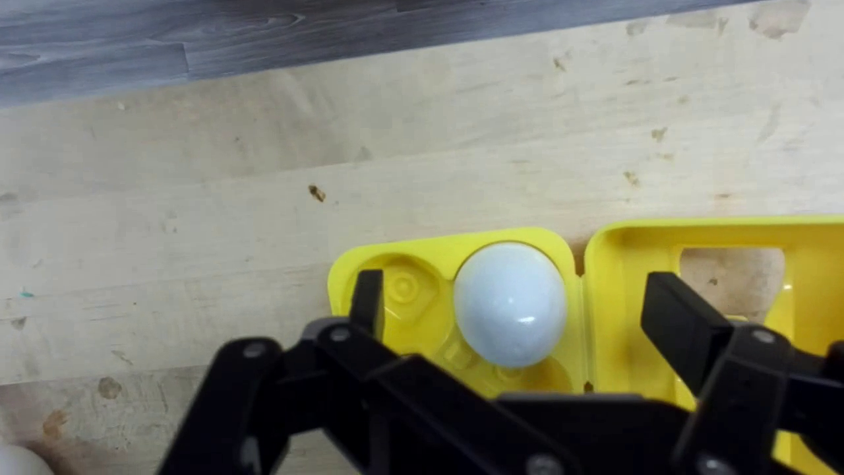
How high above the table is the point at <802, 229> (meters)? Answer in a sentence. It's 0.039m up.
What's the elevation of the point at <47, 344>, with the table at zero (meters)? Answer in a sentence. It's 0.000m up.
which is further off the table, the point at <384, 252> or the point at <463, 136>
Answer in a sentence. The point at <384, 252> is higher.
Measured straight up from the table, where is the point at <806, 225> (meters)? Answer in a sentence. Its height is 0.040m.
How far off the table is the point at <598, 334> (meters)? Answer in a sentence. Its height is 0.026m.
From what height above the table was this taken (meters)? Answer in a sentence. The camera is at 0.221m.
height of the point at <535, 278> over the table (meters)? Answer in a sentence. Its height is 0.044m.
